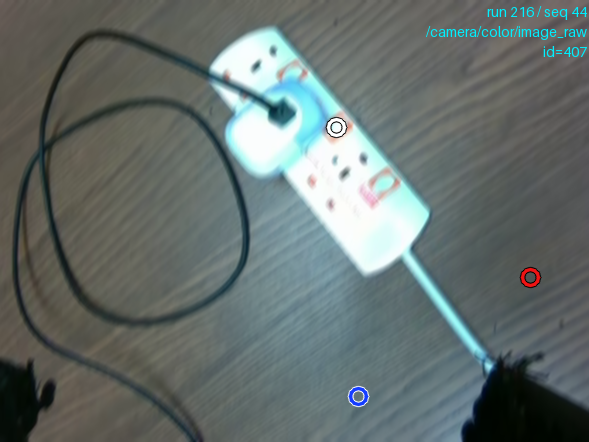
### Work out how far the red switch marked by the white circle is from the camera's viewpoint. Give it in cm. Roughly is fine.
34 cm.

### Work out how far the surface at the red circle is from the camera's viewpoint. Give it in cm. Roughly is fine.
34 cm.

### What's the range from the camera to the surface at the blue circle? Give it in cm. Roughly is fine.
36 cm.

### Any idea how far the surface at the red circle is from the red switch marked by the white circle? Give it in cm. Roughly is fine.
18 cm.

